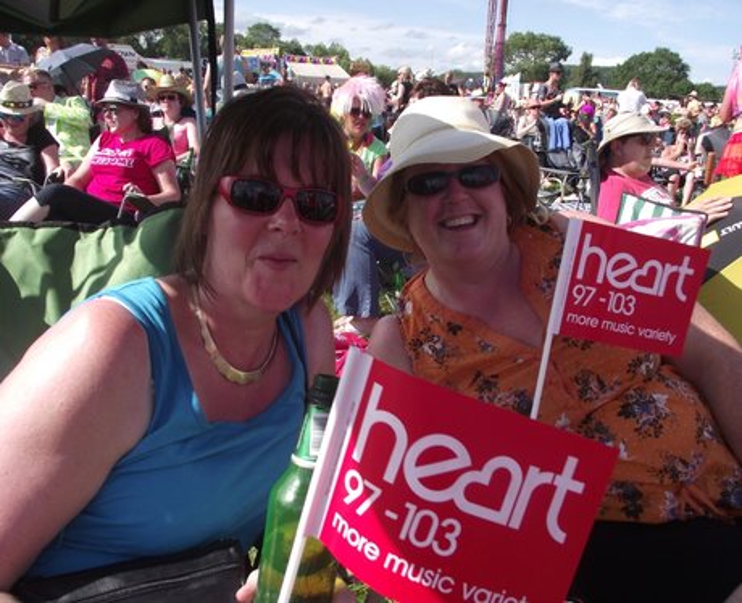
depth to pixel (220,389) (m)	1.35
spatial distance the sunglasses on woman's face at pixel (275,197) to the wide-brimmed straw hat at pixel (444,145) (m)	0.29
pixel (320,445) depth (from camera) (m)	1.17
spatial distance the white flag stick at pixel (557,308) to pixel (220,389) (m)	0.45
